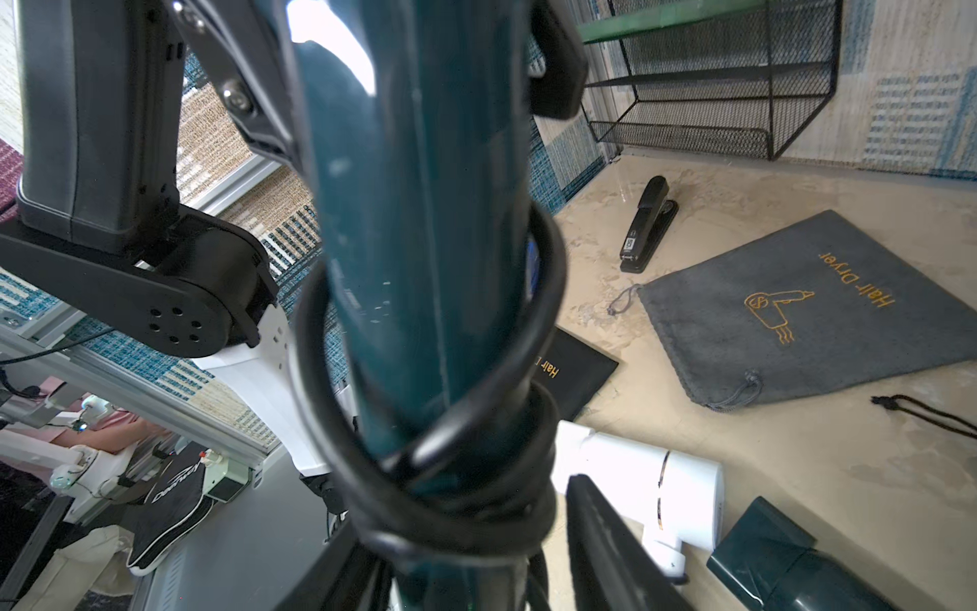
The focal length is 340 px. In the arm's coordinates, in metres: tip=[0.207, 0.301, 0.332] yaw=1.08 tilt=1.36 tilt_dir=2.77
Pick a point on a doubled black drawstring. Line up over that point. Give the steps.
Doubled black drawstring: at (887, 401)
Where the gripper would land: (485, 498)
Error right in the picture ≈ 0.243 m
Error up in the picture ≈ 0.145 m
Picture right, in the arm's axes = (cos(yaw), sin(yaw)) = (cos(1.08), sin(1.08)) = (0.471, 0.882)
Picture up, in the arm's axes = (-sin(yaw), cos(yaw)) = (-0.882, 0.471)
Move = error right × picture right + error up × picture up = 0.243 × (0.471, 0.882) + 0.145 × (-0.882, 0.471) = (-0.013, 0.283) m
Target = tip + move = (0.207, 0.301) + (-0.013, 0.283) = (0.194, 0.584) m
Distance to move = √((-0.013)² + 0.283²) = 0.283 m
Lined up to begin with (within 0.02 m)? 0.283 ≥ 0.02, so no
